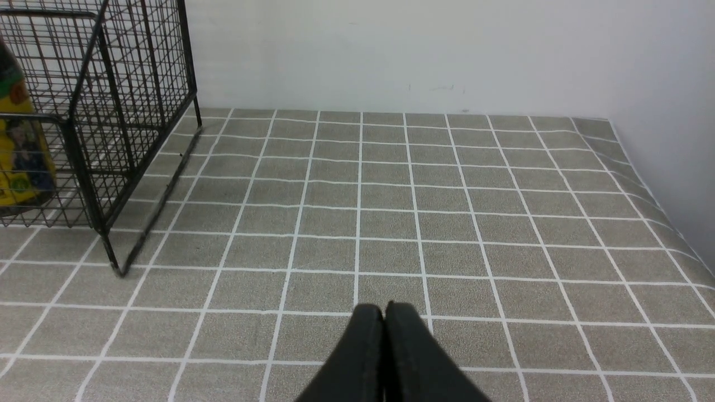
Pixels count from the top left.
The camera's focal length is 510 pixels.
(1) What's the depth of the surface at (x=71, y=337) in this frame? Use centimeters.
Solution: That's 32.0 centimeters.
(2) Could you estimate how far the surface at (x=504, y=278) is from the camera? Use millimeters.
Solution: Depth: 380 millimeters.
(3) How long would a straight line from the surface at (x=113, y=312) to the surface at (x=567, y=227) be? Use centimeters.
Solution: 35.7 centimeters or so.
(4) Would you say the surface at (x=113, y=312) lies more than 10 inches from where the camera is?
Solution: Yep
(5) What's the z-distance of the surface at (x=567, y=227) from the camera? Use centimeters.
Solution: Maybe 43.6 centimeters.
